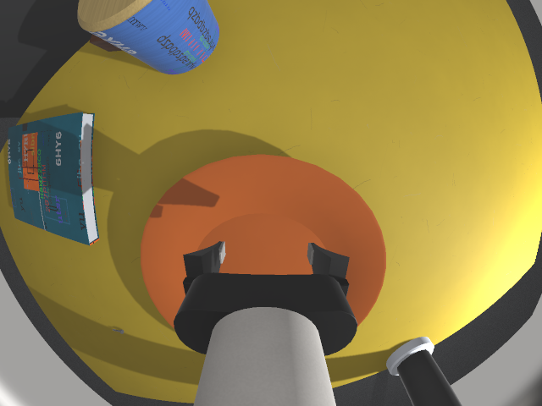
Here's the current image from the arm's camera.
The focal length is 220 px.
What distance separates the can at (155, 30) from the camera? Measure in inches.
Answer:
roughly 3.4 in
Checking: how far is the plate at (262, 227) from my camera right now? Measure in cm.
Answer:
roughly 20.1 cm
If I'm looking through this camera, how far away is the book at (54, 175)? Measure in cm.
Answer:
roughly 16.9 cm
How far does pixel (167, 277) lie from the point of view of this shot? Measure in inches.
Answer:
roughly 8.1 in
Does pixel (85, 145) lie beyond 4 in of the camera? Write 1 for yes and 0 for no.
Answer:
1
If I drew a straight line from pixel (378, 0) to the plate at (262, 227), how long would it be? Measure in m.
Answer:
roughly 0.274 m
